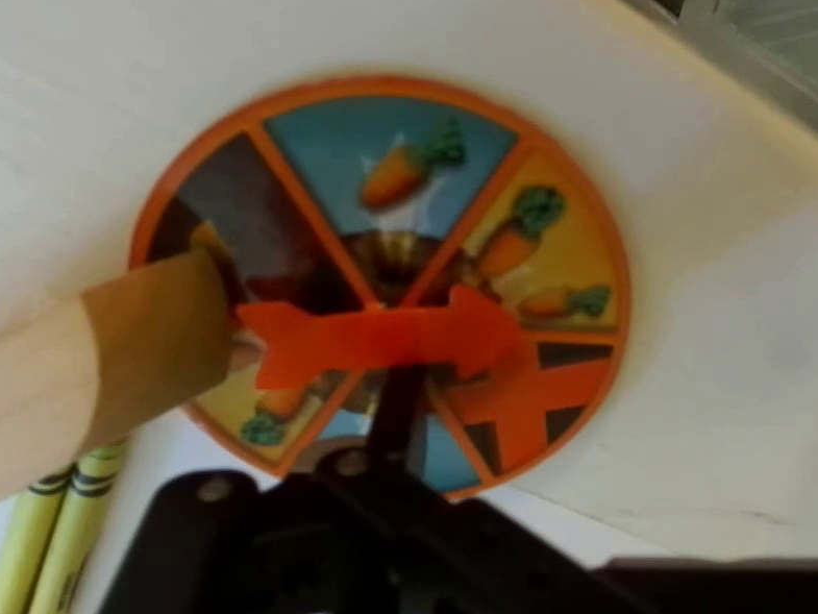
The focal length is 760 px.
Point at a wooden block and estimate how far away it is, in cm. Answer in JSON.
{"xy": [125, 349], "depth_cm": 13.1}
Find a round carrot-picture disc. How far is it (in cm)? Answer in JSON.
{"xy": [370, 193], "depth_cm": 13.9}
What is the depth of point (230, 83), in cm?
12.7
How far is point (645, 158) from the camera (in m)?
0.140
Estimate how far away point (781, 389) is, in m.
0.172
